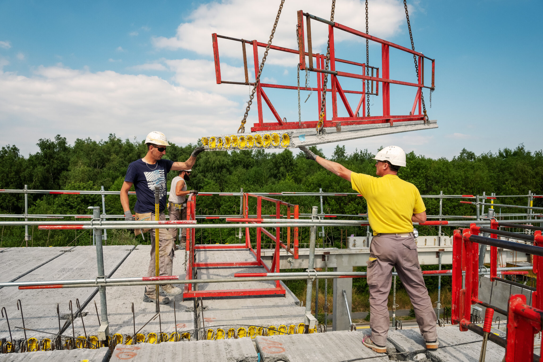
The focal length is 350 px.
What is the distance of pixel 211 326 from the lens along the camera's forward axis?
3.68 m

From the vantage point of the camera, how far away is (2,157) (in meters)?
50.3

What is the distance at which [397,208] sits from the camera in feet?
9.74

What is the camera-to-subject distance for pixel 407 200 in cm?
303

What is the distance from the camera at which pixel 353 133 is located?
5.70 m

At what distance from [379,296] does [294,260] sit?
308cm

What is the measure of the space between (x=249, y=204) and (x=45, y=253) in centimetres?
3312

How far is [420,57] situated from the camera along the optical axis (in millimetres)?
7141

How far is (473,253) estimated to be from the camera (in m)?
2.83

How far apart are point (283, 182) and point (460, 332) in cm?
4502

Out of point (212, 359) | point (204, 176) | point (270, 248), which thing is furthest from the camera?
point (204, 176)

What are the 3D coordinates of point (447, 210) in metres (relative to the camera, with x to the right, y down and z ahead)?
(19.87, 3.35, 39.19)

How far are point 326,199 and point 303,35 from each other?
127 feet

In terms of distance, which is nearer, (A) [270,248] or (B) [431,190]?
(A) [270,248]

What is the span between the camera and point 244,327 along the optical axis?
12.1 feet

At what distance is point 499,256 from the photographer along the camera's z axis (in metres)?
11.1

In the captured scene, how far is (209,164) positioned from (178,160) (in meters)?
4.55

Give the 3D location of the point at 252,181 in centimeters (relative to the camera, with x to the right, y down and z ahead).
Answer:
(-279, 2, 4953)

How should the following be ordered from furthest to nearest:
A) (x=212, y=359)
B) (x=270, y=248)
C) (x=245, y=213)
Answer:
1. (x=270, y=248)
2. (x=245, y=213)
3. (x=212, y=359)

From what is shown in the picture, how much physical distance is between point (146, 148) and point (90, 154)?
900 centimetres

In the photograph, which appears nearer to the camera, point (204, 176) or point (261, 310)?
point (261, 310)

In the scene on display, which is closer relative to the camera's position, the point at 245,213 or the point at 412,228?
the point at 412,228

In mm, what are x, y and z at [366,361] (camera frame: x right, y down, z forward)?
(734, 1395, 2680)
